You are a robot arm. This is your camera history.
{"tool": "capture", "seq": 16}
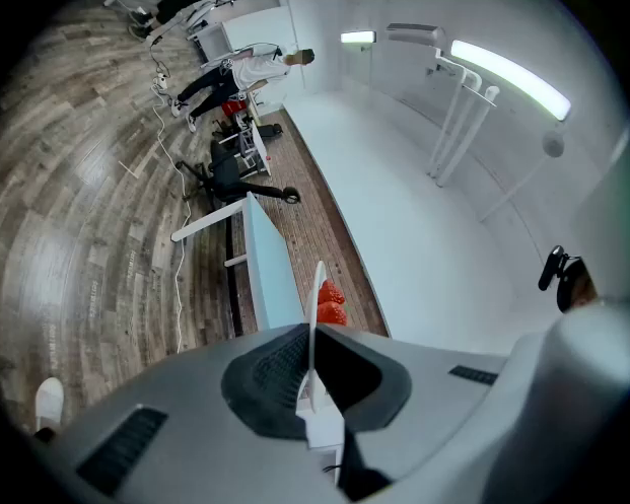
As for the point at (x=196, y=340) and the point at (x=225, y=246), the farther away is the point at (x=225, y=246).
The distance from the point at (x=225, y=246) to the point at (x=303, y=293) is 1.09 m.
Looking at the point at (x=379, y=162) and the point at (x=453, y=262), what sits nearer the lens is the point at (x=453, y=262).
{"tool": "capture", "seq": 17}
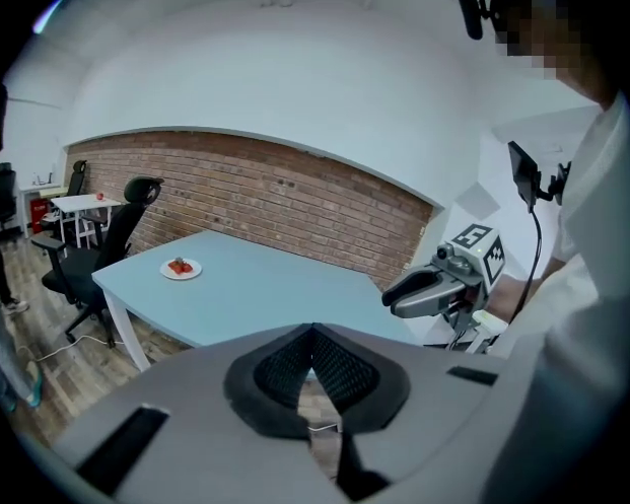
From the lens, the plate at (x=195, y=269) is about 0.49 m away.
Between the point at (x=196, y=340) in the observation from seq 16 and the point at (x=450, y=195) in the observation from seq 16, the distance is 2.98 m.
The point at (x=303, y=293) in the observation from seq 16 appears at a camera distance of 1.42 m.
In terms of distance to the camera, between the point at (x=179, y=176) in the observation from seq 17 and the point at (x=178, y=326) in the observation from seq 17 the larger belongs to the point at (x=179, y=176) in the observation from seq 17.
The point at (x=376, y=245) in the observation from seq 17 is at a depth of 1.07 m.
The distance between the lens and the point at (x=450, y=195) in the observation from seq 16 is 1.49 m.
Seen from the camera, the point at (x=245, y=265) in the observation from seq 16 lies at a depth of 1.60 m.
